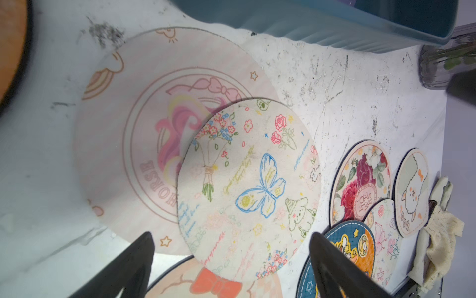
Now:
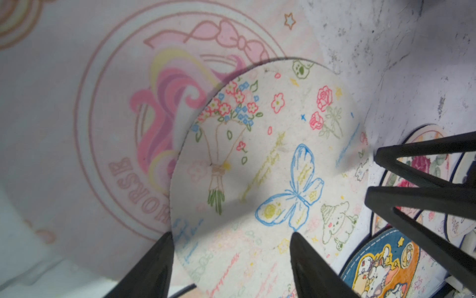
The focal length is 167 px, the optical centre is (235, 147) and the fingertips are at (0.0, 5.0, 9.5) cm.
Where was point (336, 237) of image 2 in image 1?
[300, 226]
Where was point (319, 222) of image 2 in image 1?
[285, 212]
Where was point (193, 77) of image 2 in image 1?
[193, 111]
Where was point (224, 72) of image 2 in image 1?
[213, 107]
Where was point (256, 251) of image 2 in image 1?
[237, 231]
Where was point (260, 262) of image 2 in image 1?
[240, 241]
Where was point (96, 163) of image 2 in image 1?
[132, 163]
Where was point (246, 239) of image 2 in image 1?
[229, 221]
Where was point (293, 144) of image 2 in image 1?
[260, 153]
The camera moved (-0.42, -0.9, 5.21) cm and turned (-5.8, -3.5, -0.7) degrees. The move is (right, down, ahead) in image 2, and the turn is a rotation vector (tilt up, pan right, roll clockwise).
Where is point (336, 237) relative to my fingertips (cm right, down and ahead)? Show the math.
Match in image 1: (300, 226)
Lens distortion: small
Corrected for the turn = (300, 226) rotated by (5.8, 3.5, 0.7) degrees = (308, 209)
Shift in x = 308 - 336 = -28 px
Pixels from centre = 308 - 235 = 73 px
Depth = (focal length * move right - pixels from centre * move ahead) / shift = (167 * (-0.42) - 73 * 5.21) / (-28) = (-70.14 - 380.33) / (-28) = -450.47 / (-28) = 16.1 cm
Right of the camera ~ 9.7 cm
Down from the camera ~ 8.1 cm
Offset = (right, down, depth) - fingertips = (9.7, 8.1, 16.1) - (0.0, 5.0, 9.5) = (9.7, 3.1, 6.6) cm
Would closing now pinch that exact spot? no
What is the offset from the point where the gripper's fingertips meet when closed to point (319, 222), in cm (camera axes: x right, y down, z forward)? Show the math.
Match in image 1: (285, 212)
Lens distortion: small
Corrected for the turn = (285, 212) rotated by (5.8, 3.5, 0.7) degrees = (294, 195)
Shift in y = 195 - 222 = -27 px
Pixels from centre = 195 - 147 = 48 px
Depth = (focal length * move down - pixels from centre * move ahead) / shift = (167 * (-0.9) - 48 * 5.21) / (-27) = (-150.3 - 250.08) / (-27) = -400.38 / (-27) = 14.8 cm
Right of the camera ~ 7.5 cm
Down from the camera ~ 6.3 cm
Offset = (right, down, depth) - fingertips = (7.5, 6.3, 14.8) - (0.0, 5.0, 9.5) = (7.5, 1.3, 5.3) cm
Would closing now pinch that exact spot? no
